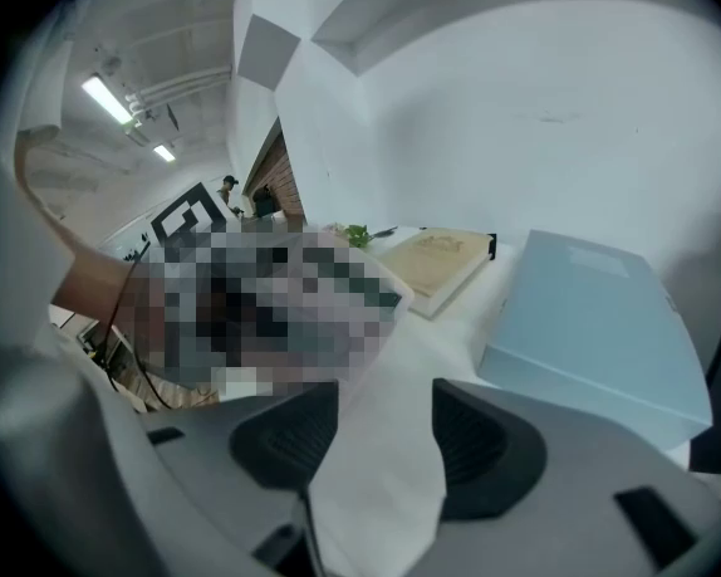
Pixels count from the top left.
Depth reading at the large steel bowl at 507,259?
I don't see the large steel bowl anywhere in the frame.
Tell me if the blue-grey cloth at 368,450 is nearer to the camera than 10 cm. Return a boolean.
I can't answer that: there isn't a blue-grey cloth in the photo.
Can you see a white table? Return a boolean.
True
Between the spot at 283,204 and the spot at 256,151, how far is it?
64.7 cm
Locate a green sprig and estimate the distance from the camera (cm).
356,234, 44.3 cm
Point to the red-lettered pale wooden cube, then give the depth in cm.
I can't answer that: there isn't a red-lettered pale wooden cube in the photo.
